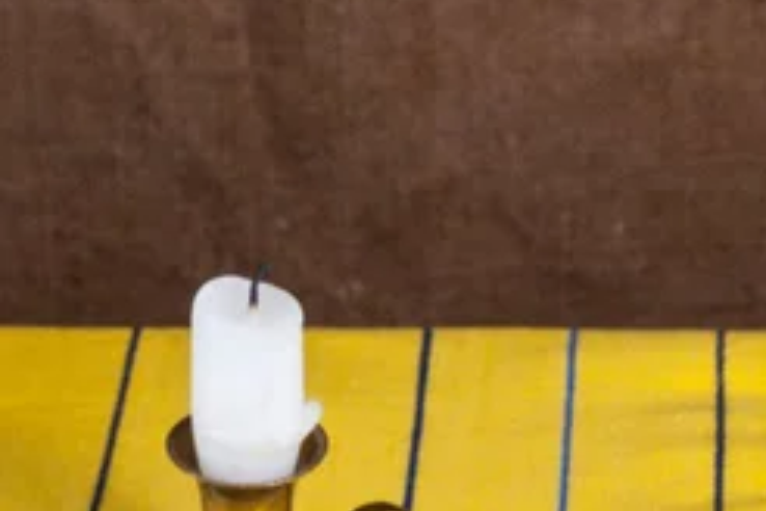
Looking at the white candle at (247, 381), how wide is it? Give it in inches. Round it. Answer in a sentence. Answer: The span of the white candle at (247, 381) from edge to edge is 1 in.
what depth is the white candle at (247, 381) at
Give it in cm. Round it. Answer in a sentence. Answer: The white candle at (247, 381) lies at roughly 93 cm from the camera.
